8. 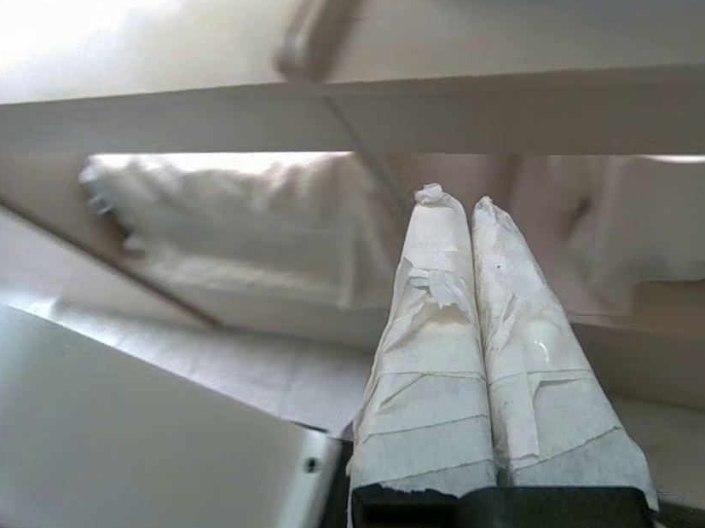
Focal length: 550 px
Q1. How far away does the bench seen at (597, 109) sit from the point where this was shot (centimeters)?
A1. 35.6

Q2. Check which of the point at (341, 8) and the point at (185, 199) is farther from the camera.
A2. point at (185, 199)

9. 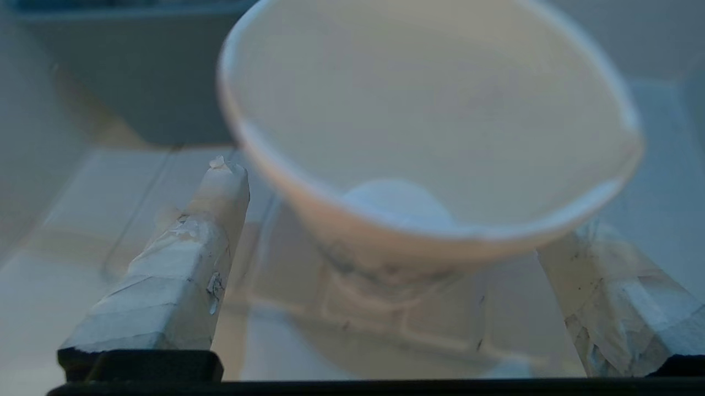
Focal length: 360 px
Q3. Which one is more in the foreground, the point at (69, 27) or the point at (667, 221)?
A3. point at (69, 27)

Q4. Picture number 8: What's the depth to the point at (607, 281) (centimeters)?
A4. 70.4

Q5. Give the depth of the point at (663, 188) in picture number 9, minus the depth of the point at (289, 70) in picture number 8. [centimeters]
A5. -21.9

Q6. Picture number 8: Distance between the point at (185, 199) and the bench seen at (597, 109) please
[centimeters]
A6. 84.5

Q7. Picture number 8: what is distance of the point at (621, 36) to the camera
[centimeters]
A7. 31.8

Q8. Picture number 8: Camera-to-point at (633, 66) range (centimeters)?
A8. 30.7

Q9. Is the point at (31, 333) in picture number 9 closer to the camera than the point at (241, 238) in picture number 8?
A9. yes

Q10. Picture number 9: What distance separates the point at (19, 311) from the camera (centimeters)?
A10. 19.0

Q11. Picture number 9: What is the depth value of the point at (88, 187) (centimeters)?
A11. 23.2

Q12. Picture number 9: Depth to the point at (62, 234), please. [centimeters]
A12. 21.3

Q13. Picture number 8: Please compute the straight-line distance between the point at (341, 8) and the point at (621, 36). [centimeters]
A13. 22.5

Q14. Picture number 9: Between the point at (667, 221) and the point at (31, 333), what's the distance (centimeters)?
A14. 35.3

